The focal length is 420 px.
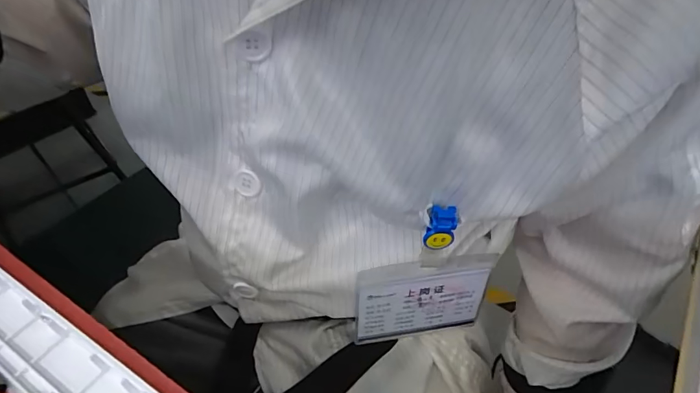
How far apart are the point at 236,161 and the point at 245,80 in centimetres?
6.2

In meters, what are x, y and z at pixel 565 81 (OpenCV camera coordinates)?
(0.101, -0.054, 0.197)

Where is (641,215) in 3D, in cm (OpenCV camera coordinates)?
(18.6, 1.2, 26.7)

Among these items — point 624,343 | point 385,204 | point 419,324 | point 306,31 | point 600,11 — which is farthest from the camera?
point 624,343

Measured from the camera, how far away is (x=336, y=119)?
22.9cm

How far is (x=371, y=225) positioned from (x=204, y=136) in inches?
5.08

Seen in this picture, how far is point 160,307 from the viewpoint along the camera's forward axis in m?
0.405

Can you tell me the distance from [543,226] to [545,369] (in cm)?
16.0

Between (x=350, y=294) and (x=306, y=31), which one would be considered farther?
(x=350, y=294)

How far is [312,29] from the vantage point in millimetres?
217

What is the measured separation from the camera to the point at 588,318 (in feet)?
1.133

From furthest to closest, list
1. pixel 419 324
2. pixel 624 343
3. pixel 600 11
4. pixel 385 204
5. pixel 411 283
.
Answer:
1. pixel 624 343
2. pixel 419 324
3. pixel 411 283
4. pixel 385 204
5. pixel 600 11

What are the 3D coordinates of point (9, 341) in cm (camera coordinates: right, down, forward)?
(-15.3, 6.5, 18.9)

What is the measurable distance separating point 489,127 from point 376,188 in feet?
0.230

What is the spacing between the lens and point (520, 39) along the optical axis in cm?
19.5

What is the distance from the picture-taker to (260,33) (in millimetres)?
221

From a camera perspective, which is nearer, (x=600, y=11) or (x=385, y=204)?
(x=600, y=11)

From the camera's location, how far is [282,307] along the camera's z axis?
1.102ft

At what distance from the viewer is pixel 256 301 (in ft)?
1.095

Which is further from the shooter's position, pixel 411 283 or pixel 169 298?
pixel 169 298

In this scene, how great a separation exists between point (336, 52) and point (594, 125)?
0.422ft

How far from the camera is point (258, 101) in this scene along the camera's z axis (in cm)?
24.7

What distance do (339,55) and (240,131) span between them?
83 millimetres
